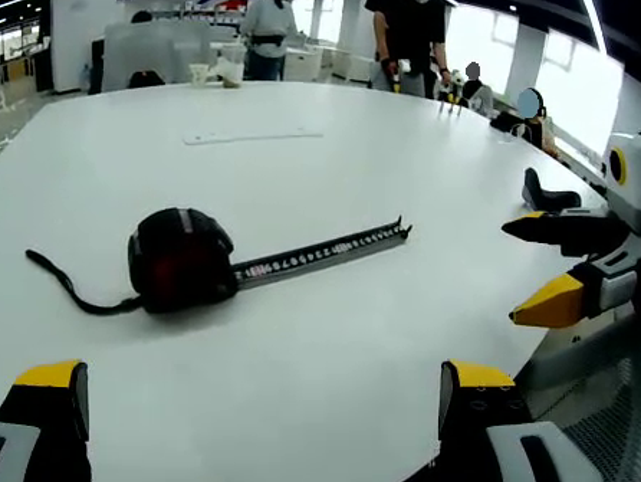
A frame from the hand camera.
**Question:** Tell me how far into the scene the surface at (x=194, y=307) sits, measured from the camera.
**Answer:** 25.5 centimeters.

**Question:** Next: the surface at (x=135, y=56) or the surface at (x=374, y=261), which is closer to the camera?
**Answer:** The surface at (x=374, y=261).

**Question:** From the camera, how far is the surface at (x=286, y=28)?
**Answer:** 248.7 centimeters.

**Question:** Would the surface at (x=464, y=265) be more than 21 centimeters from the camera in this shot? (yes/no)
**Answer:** Yes.

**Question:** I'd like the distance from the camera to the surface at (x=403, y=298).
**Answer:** 31.6 centimeters.

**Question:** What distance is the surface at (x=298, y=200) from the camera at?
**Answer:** 42.5 centimeters.

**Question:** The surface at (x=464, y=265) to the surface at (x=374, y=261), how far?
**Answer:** 13.9 centimeters.

